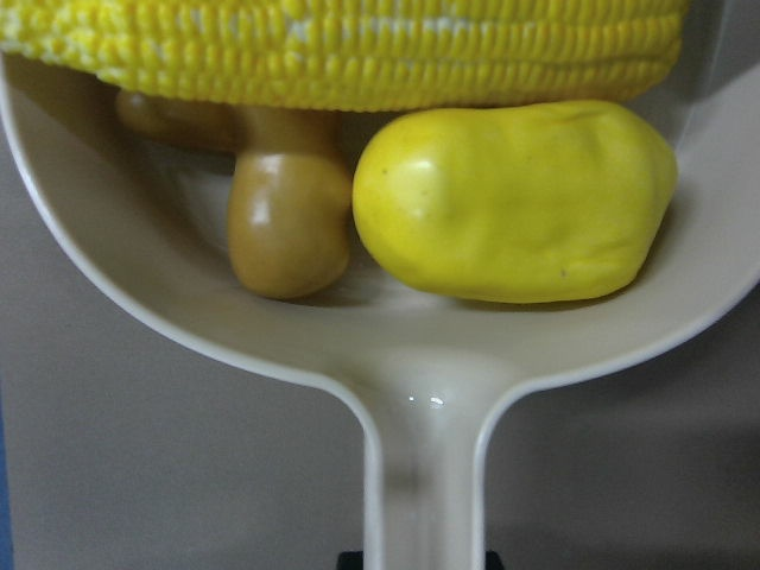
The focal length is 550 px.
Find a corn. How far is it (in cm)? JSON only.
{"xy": [310, 54], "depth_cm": 12.6}
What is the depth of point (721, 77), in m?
0.180
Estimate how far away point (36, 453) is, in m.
0.207
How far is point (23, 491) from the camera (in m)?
0.209
